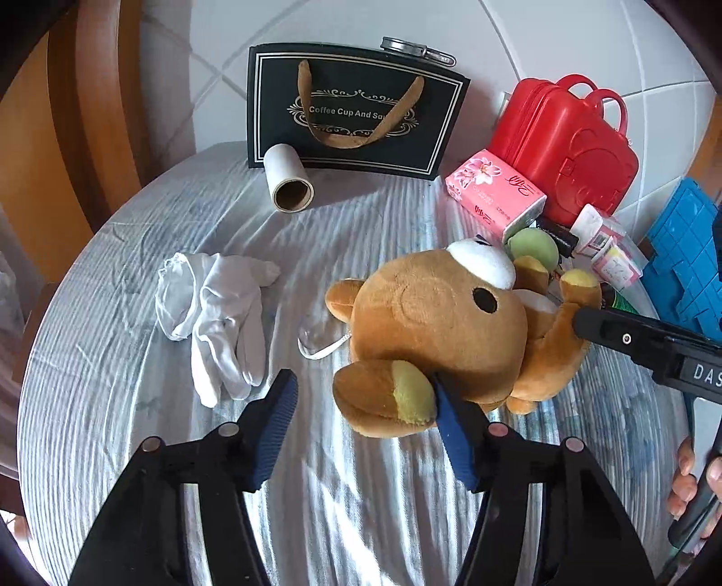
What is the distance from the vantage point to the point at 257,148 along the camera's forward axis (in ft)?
0.952

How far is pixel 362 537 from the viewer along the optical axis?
118 mm

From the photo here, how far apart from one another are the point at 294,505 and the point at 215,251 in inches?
8.14

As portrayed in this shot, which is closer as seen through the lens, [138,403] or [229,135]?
[138,403]

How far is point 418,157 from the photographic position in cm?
33.3

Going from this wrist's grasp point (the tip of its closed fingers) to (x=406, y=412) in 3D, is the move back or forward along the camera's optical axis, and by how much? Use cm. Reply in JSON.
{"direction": "back", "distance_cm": 3.7}

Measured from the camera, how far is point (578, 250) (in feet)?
1.151

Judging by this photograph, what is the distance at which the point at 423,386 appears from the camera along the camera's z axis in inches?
3.93

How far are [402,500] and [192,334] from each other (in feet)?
0.584

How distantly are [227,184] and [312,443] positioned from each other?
0.969 feet

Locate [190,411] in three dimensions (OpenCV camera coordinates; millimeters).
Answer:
(-108, 68, 143)

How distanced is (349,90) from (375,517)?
0.387 metres

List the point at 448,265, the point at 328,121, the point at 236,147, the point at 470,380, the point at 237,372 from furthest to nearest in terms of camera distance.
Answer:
the point at 236,147 > the point at 328,121 > the point at 237,372 > the point at 448,265 > the point at 470,380

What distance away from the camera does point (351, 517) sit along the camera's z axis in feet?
0.412

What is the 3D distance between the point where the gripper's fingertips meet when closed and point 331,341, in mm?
64

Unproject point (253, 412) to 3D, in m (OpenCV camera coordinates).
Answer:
(-0.034, 0.034, 0.078)

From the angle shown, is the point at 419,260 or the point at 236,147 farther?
the point at 236,147

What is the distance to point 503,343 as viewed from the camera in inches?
4.48

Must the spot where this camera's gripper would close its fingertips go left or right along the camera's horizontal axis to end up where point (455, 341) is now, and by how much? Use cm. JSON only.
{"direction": "right", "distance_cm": 4.1}

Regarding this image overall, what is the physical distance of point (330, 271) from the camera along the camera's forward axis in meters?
0.228

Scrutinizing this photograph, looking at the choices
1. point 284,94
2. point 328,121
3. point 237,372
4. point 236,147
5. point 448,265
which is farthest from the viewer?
point 236,147

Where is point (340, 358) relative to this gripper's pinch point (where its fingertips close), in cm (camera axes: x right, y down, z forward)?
(-1.3, 0.2, 5.5)

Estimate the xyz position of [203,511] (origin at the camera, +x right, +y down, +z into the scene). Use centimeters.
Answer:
(-3.3, 4.4, 3.9)

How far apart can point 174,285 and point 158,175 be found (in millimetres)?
350

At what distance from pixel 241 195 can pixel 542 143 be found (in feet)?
1.277

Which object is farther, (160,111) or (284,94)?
(160,111)

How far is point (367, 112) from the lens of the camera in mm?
271
